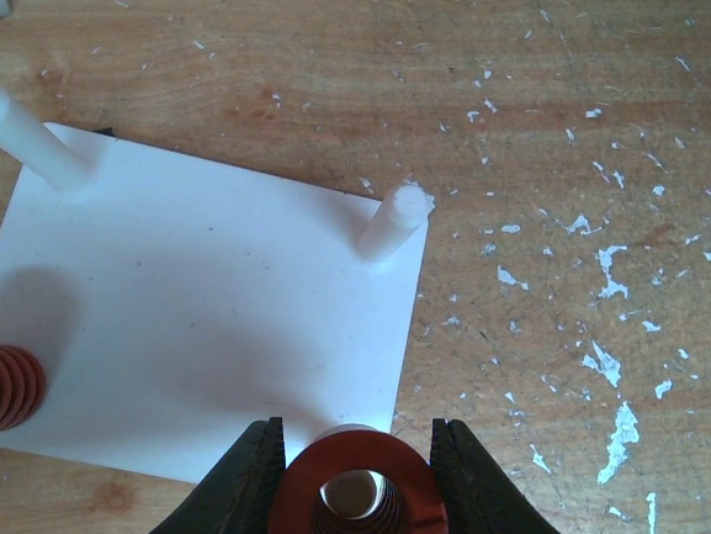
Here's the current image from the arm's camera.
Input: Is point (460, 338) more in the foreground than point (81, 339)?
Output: No.
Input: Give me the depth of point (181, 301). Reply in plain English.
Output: Along the camera's viewing axis, point (181, 301) is 18.2 cm out.
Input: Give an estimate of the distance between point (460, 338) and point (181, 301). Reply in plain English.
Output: As the crow flies, point (460, 338) to point (181, 301) is 11.5 cm.
